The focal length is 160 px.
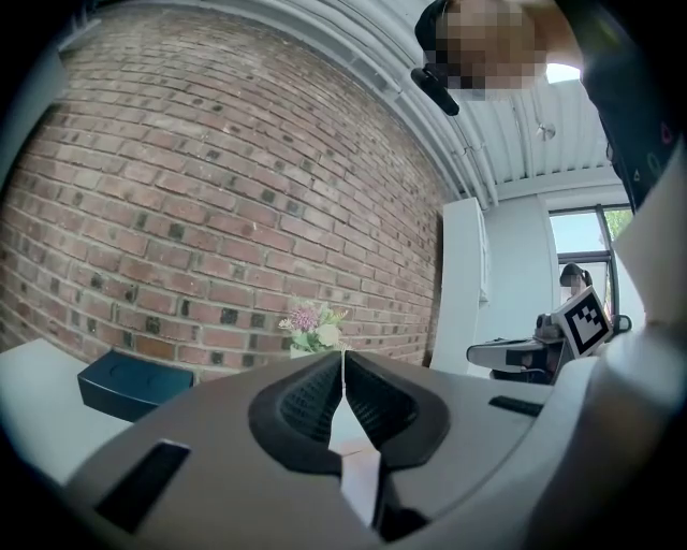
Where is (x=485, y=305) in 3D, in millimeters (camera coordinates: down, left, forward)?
(359, -1484, 1327)

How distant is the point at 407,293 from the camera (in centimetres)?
86.5

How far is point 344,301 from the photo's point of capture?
23.55 inches

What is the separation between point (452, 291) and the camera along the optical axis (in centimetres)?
97.8

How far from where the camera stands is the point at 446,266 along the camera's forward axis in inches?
41.47

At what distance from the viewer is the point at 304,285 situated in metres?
0.507

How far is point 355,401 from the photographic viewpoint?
0.275 ft

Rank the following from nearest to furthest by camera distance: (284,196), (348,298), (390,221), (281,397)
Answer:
(281,397)
(284,196)
(348,298)
(390,221)

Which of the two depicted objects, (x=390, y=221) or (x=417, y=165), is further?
(x=417, y=165)

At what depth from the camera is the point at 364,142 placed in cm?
72.1

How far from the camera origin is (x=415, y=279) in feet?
3.056

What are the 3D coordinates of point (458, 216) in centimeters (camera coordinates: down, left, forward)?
(-41.4, -89.8, 104.8)

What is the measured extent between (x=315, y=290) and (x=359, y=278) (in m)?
0.201

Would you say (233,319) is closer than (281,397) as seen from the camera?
No

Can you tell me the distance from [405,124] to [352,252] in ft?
4.626

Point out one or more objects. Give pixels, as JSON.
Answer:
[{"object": "dark teal box", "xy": [129, 385]}]

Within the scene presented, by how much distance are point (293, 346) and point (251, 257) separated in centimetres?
26.0

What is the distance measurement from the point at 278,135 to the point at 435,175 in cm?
151.4
